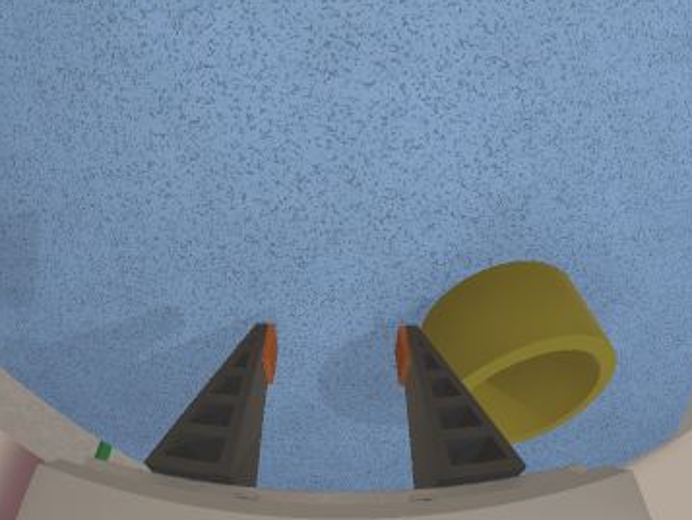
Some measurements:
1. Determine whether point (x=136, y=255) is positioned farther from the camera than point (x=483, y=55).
yes
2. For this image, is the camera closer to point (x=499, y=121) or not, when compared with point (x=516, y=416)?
yes
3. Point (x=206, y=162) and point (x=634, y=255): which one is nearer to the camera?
point (x=206, y=162)
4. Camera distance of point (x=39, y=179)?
about 13.1 centimeters
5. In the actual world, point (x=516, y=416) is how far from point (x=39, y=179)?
about 27.5 centimeters
